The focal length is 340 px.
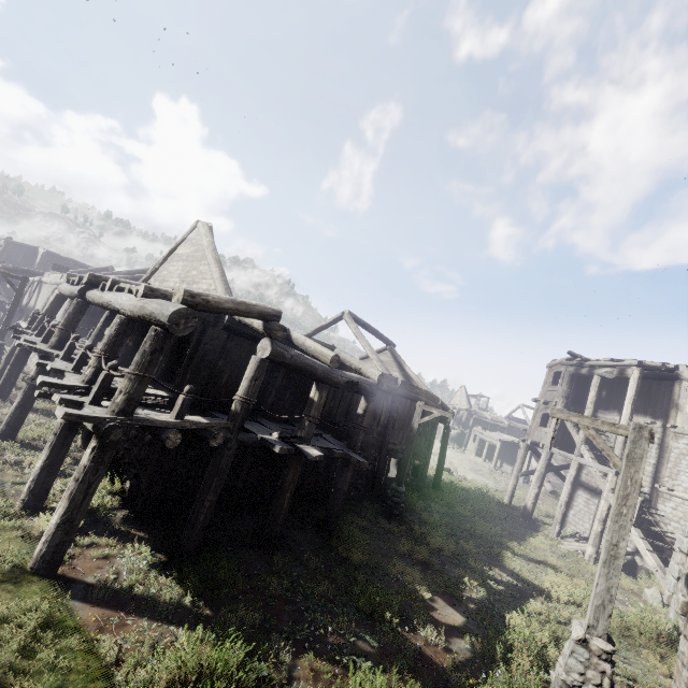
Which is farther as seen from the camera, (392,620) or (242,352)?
(242,352)

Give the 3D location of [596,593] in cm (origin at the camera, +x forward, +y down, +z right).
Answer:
(575, 417, 421)

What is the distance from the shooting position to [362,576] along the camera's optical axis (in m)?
8.62

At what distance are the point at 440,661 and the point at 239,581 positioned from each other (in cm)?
428

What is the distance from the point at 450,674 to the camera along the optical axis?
6.35 m

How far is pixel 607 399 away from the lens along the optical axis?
20734 millimetres

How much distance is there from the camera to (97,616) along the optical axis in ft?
17.7

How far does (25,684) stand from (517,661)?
8.38m

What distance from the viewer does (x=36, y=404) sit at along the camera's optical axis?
14016 millimetres

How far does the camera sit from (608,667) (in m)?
5.36

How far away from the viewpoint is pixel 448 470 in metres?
28.8

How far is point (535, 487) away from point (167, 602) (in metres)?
21.3

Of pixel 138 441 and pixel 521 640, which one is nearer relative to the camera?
pixel 521 640

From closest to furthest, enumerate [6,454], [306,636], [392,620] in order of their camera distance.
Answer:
[306,636], [392,620], [6,454]

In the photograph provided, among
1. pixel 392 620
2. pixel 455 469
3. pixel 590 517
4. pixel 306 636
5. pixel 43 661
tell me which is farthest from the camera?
pixel 455 469

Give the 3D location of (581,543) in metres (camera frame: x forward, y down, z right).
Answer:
(17.77, 10.30, 12.24)

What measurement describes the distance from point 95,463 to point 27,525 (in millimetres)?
2767

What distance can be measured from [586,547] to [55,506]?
21223 millimetres

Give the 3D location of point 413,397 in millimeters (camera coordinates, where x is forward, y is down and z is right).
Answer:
(17609, 2724, 3549)

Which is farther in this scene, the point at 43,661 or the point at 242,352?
the point at 242,352

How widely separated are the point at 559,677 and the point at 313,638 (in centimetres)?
417

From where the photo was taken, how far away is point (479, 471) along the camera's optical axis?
32.5 meters

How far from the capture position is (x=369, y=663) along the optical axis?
5953 millimetres
